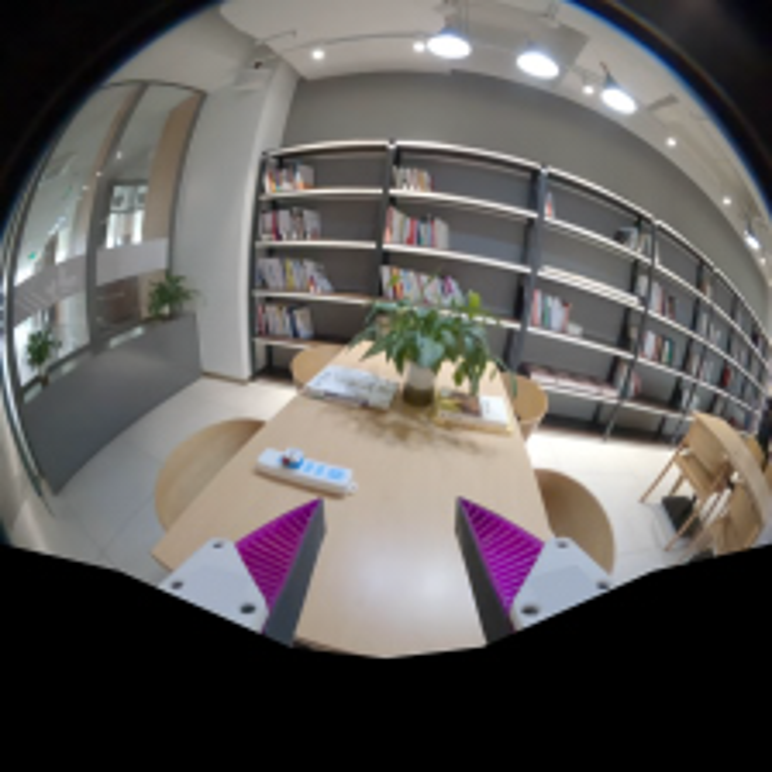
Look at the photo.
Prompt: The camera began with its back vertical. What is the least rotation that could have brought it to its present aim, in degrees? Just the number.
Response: 26

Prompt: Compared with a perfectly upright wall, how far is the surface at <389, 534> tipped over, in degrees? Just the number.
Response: 90

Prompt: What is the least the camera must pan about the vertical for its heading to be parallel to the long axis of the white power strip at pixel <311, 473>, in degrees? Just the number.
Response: 82

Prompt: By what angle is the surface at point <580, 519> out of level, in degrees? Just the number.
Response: 71

